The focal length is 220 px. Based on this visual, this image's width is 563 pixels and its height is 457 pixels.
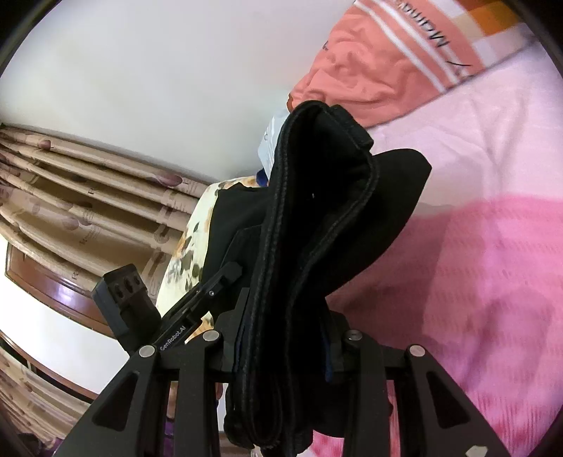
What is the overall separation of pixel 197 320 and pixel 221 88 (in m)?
0.513

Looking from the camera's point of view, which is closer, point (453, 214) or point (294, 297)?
point (294, 297)

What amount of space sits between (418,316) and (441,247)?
0.172ft

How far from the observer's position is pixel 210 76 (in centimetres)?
38.9

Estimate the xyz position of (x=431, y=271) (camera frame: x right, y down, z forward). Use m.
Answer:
(0.108, 0.023, 0.128)

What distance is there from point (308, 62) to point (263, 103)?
17.8cm

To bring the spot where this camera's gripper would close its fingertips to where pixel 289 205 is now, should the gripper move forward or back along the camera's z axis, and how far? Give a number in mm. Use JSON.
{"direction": "back", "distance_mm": 53}

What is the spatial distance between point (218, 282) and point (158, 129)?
73.9 centimetres

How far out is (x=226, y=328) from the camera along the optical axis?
0.268 ft

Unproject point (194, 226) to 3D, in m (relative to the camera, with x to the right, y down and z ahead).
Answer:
(-0.311, -0.045, 0.739)

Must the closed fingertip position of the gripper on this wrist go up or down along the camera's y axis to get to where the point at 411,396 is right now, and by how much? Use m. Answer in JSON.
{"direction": "down", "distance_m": 0.018}

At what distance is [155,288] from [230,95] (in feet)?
2.835

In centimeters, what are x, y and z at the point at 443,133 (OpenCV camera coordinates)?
(15.6, -10.1, 14.5)

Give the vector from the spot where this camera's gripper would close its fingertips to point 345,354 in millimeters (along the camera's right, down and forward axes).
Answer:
(24, 7, -57)

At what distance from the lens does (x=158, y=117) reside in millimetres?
572

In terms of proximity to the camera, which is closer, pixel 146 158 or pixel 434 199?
pixel 434 199

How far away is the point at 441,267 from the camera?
0.121 meters

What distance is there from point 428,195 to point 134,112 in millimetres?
862

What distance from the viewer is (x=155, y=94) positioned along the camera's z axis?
456 millimetres

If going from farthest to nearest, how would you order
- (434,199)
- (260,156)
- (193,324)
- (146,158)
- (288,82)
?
(146,158) → (260,156) → (288,82) → (193,324) → (434,199)

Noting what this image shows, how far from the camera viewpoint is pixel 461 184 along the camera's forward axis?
0.409 feet

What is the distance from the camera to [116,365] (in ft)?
2.723

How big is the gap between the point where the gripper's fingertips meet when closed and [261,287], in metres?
0.059

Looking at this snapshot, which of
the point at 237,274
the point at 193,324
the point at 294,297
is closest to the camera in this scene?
the point at 294,297

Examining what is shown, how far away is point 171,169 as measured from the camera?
3.084 feet

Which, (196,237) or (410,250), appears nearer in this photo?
(410,250)

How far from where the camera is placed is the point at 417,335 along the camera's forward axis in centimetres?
11.9
